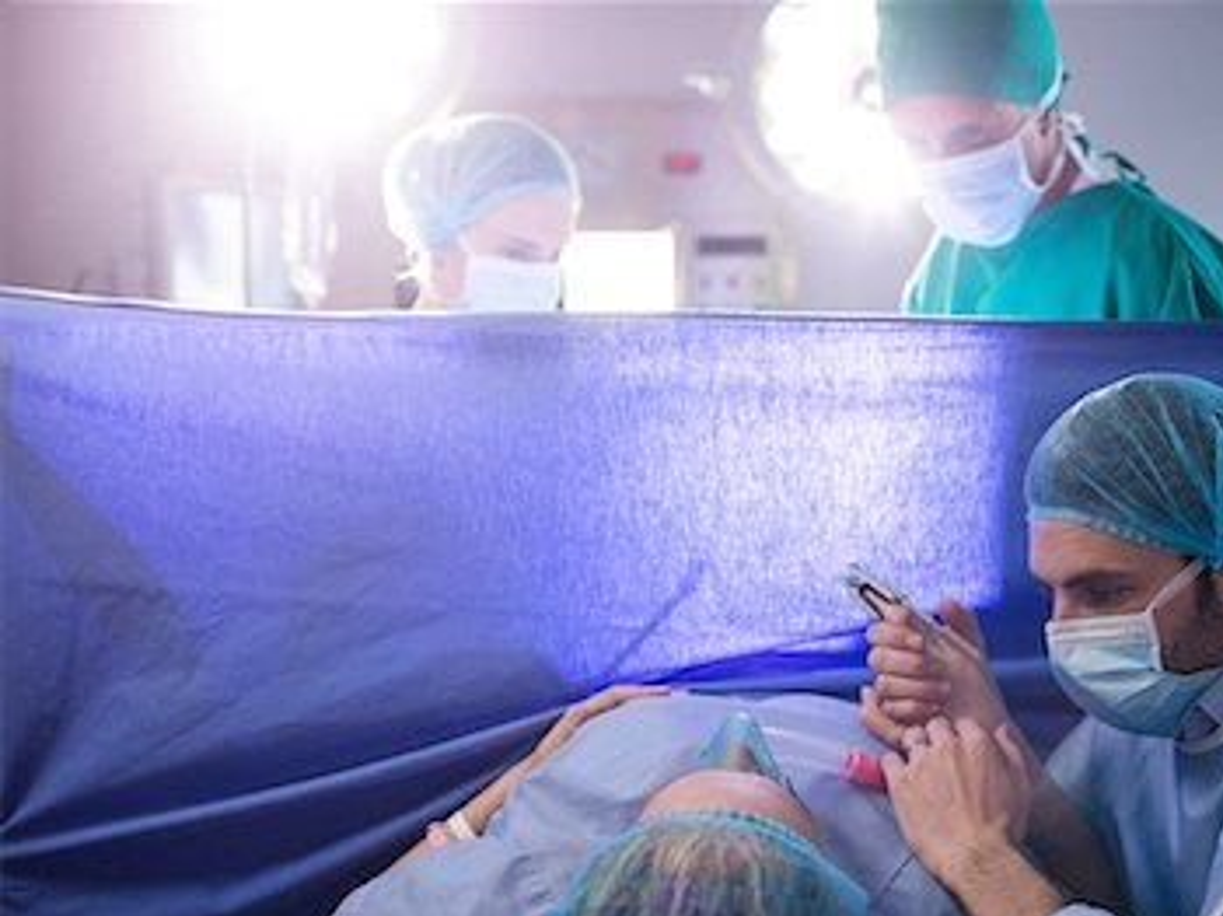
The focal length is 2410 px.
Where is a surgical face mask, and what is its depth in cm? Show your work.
Location: (1126, 666)
Endpoints: (1046, 627), (1193, 700)
Apparent size = √((1193 − 1046)² + (700 − 627)²) = 164 px
Actual size ≈ 15.1 cm
Depth = focal length × actual size / apparent size = 2410 × 15.1 / 164 = 221.9 cm
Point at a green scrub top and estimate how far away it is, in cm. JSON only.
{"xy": [1088, 267], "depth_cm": 294.2}
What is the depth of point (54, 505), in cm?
250.9
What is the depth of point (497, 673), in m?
2.496
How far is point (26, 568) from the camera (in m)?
2.508
